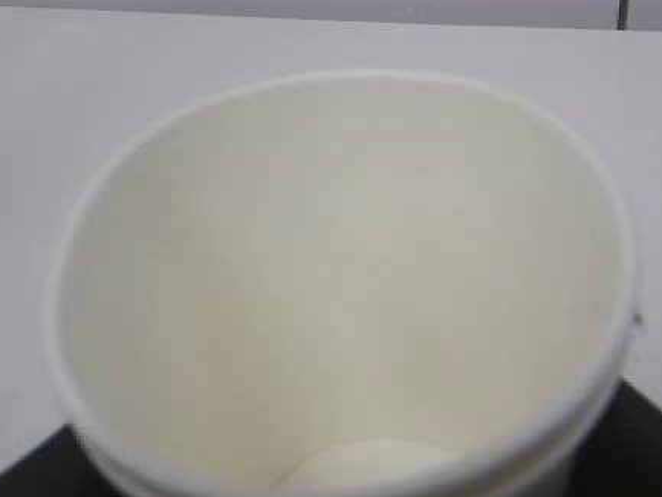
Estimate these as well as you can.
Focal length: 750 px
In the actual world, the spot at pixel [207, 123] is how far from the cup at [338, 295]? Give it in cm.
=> 4.0 centimetres
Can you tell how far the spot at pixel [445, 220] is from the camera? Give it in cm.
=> 12.1 centimetres
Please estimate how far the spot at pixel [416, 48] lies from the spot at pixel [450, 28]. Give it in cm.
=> 2.4 centimetres
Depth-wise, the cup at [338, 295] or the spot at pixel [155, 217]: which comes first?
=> the spot at pixel [155, 217]
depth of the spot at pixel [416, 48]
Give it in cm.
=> 32.9 centimetres
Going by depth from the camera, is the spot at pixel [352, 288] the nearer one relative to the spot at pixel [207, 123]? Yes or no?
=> no
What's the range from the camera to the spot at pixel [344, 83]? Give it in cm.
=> 11.4 centimetres
